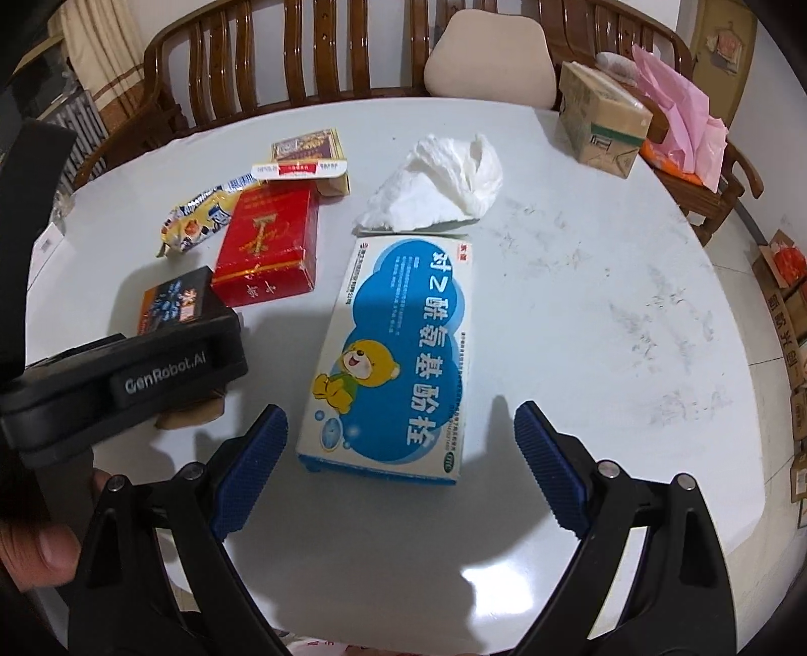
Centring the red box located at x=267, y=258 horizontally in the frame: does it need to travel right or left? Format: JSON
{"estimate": "right"}
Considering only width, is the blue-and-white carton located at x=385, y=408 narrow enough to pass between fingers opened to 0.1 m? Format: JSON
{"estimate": true}
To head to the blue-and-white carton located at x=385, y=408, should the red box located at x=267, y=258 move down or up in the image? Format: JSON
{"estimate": "down"}
